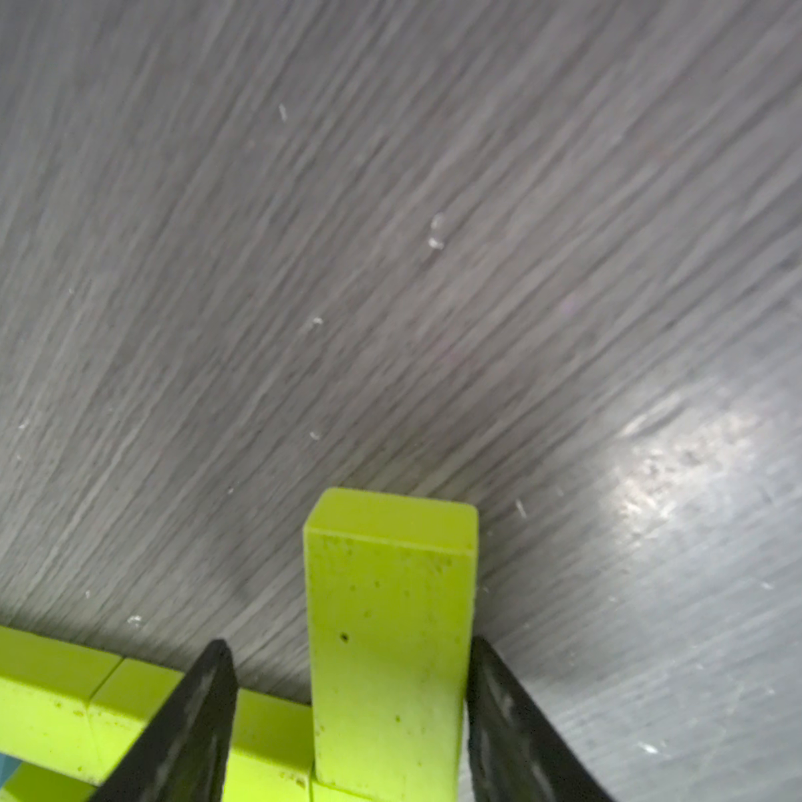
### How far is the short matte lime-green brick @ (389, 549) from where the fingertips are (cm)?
3.8 centimeters

